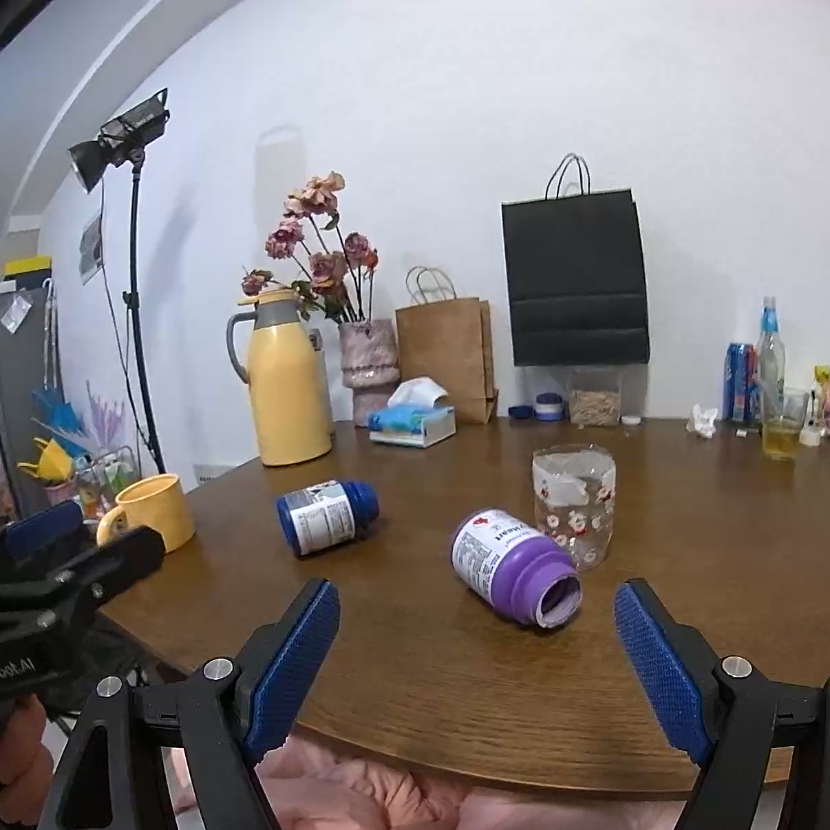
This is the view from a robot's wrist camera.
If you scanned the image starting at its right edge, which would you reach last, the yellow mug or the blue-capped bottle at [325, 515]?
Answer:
the yellow mug
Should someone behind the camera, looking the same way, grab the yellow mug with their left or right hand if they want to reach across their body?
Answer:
right
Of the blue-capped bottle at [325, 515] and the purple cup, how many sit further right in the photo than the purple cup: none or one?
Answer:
none
